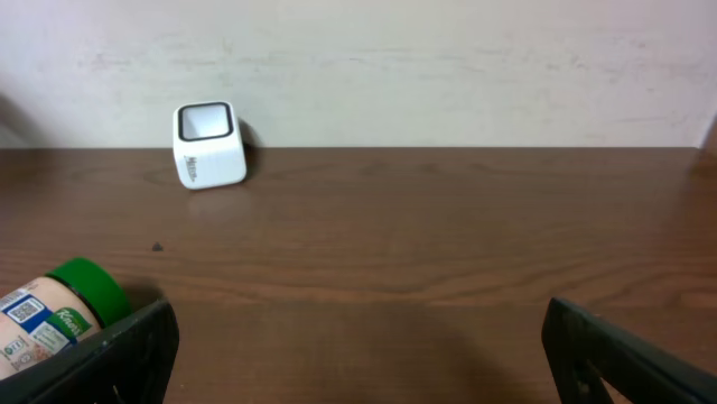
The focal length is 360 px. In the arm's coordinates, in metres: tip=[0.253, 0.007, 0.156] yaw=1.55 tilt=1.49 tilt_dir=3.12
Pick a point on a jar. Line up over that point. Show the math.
Jar: at (58, 310)
Spot straight below the gripper: below the picture
Gap right in the picture ≈ -0.196 m
Gap up in the picture ≈ 0.103 m
Picture right, in the arm's axes = (cos(yaw), sin(yaw)) = (cos(1.55), sin(1.55)) = (0.021, 1.000)
Picture up, in the arm's axes = (-sin(yaw), cos(yaw)) = (-1.000, 0.021)
Move = gap right × picture right + gap up × picture up = -0.196 × (0.021, 1.000) + 0.103 × (-1.000, 0.021) = (-0.107, -0.194) m
Goal = tip + move = (0.253, 0.007) + (-0.107, -0.194) = (0.146, -0.187) m
Distance to move = √((-0.107)² + (-0.194)²) = 0.222 m
Lined up already (within 0.02 m)? 0.222 ≥ 0.02, so no
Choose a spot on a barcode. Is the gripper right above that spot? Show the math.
Barcode: at (30, 306)
Spot straight below the gripper: below the picture
Gap right in the picture ≈ -0.208 m
Gap up in the picture ≈ 0.099 m
Picture right, in the arm's axes = (cos(yaw), sin(yaw)) = (cos(1.55), sin(1.55)) = (0.021, 1.000)
Picture up, in the arm's axes = (-sin(yaw), cos(yaw)) = (-1.000, 0.021)
Move = gap right × picture right + gap up × picture up = -0.208 × (0.021, 1.000) + 0.099 × (-1.000, 0.021) = (-0.103, -0.206) m
Goal = tip + move = (0.253, 0.007) + (-0.103, -0.206) = (0.150, -0.199) m
Distance to move = √((-0.103)² + (-0.206)²) = 0.230 m
Lined up (within 0.02 m)? 0.230 ≥ 0.02, so no
